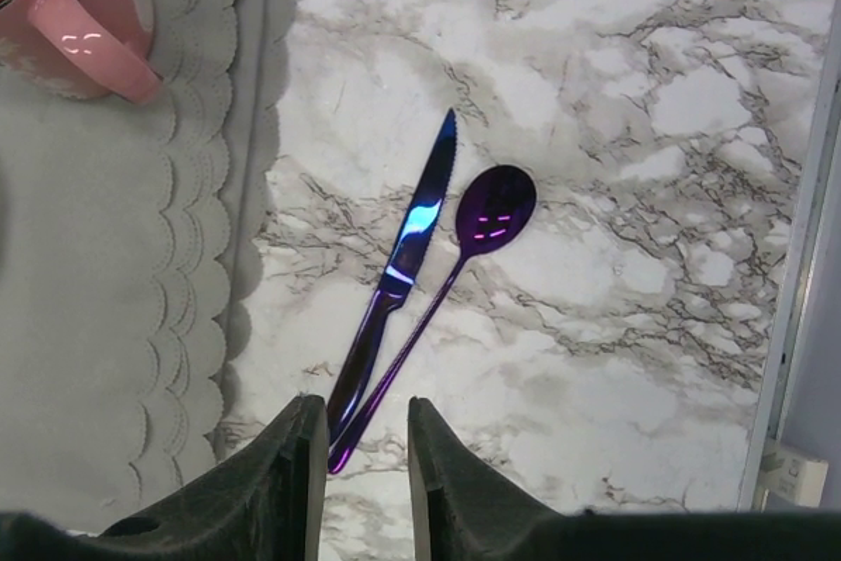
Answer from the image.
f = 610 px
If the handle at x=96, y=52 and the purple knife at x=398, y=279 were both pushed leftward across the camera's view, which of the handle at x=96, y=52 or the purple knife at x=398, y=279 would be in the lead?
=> The handle.
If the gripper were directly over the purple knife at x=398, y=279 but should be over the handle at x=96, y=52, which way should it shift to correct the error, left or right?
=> Left.
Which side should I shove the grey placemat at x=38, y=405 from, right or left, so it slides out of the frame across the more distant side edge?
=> Left.
